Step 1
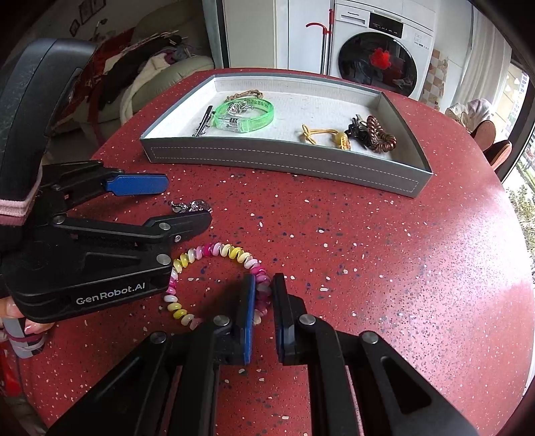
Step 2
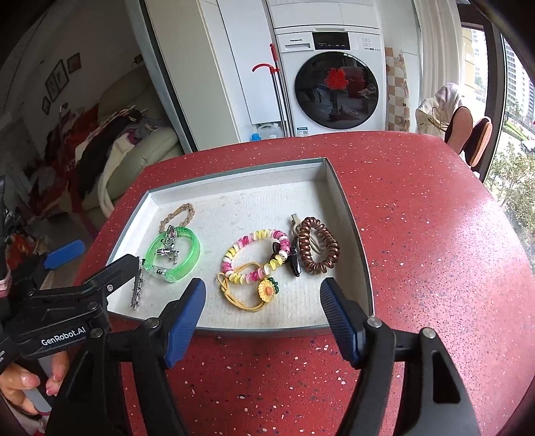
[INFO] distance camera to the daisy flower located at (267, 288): 17.0 centimeters.
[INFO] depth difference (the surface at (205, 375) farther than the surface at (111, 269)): 2.9 centimeters.
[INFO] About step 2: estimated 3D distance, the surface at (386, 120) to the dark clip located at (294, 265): 133.0 centimeters.
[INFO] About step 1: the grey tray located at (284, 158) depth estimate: 16.5 centimeters.
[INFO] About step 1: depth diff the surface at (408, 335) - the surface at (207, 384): 5.7 centimeters.
